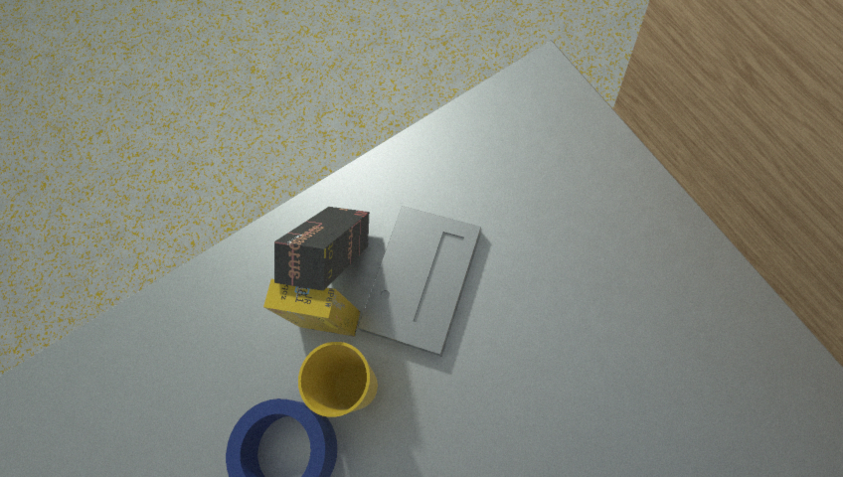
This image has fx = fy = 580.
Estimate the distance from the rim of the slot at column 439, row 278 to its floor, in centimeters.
0.4 centimetres

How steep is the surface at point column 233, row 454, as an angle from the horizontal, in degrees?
0 degrees

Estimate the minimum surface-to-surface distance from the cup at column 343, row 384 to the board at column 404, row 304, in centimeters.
3.4 centimetres

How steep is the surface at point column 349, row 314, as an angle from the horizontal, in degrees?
90 degrees

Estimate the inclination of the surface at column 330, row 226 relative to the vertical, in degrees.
36 degrees

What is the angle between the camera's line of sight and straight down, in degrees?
20 degrees

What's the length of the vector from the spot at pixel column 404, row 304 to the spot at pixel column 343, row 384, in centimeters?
11.3 centimetres

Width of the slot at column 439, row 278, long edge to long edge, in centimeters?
2.6 centimetres

